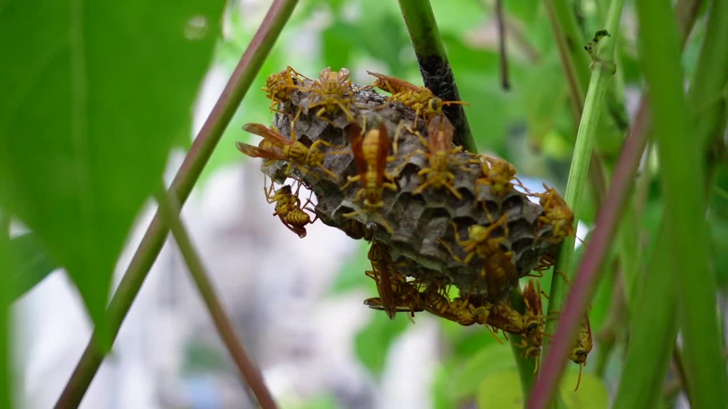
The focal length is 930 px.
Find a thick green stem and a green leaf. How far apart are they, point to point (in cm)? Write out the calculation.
Thick green stem: pixel (519, 349), depth ≈ 19.3 cm
Green leaf: pixel (514, 397), depth ≈ 23.4 cm
Offset across the image ≈ 1.9 cm
Depth offset = 23.4 − 19.3 = 4.1 cm
Total distance = √(offset across the image² + depth offset²) = √(1.9² + 4.1²) = 4.5 cm
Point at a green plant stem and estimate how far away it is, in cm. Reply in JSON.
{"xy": [650, 336], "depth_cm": 18.9}
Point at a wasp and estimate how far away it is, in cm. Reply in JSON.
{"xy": [371, 170], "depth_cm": 17.8}
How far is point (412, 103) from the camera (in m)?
0.193
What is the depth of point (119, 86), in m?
0.132
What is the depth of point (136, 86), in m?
0.132
